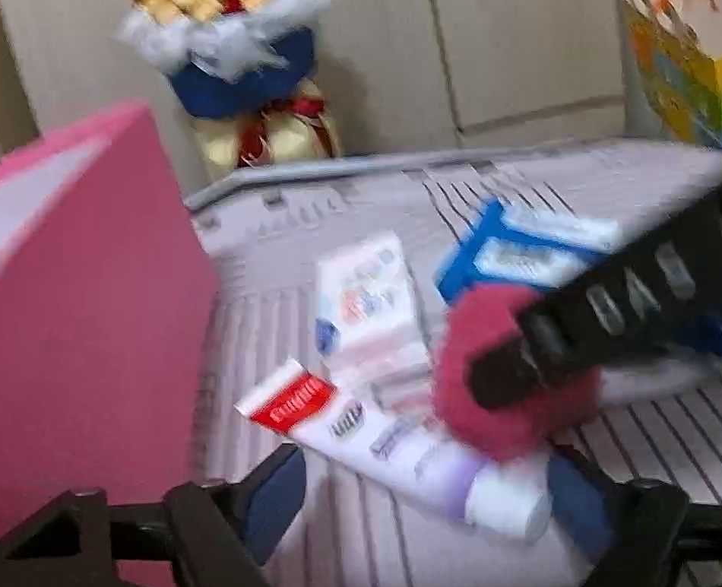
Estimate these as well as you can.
In this image, the point at 459,322 is behind the point at 363,582 by roughly 4.4 cm.
The 3D distance between the point at 363,582 and the point at 454,403 comes to 6.2 cm.
The camera is separated from the point at 305,400 by 21.2 cm.
Looking at the point at 418,283 and the point at 359,380, the one further back is the point at 418,283.
Measured from the camera, the point at 454,403 is 17.2 cm away.
The camera is separated from the point at 330,56 by 88.0 cm.
